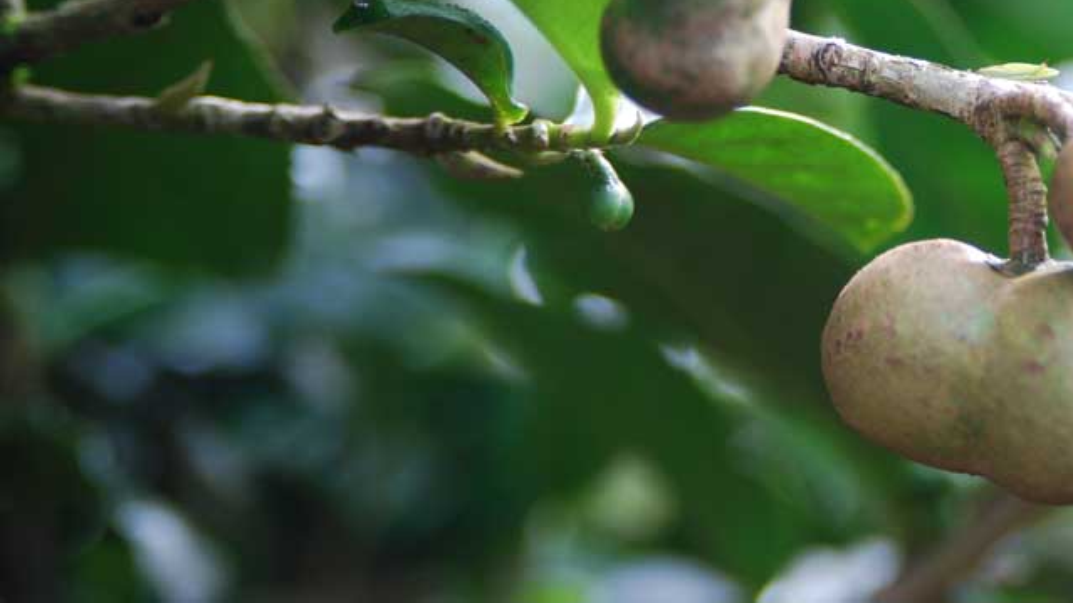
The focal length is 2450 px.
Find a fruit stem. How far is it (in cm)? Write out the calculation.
Position in the image: (1025, 205)
Opposite edges: (1016, 138), (1031, 269)
Apparent size = √((1031 − 1016)² + (269 − 138)²) = 132 px
True size ≈ 1.0 cm
Distance from the camera = focal length × true size / apparent size = 2450 × 1.0 / 132 = 18.6 cm
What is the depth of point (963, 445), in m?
0.186
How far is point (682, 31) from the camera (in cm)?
16.8
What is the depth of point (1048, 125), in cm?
18.7
